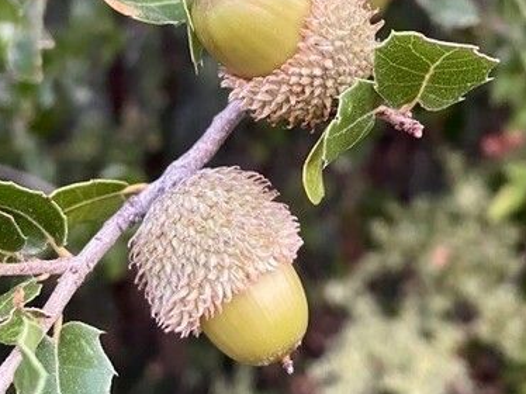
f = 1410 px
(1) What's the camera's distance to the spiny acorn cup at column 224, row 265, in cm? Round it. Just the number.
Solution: 21
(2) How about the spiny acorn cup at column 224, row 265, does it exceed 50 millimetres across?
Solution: no
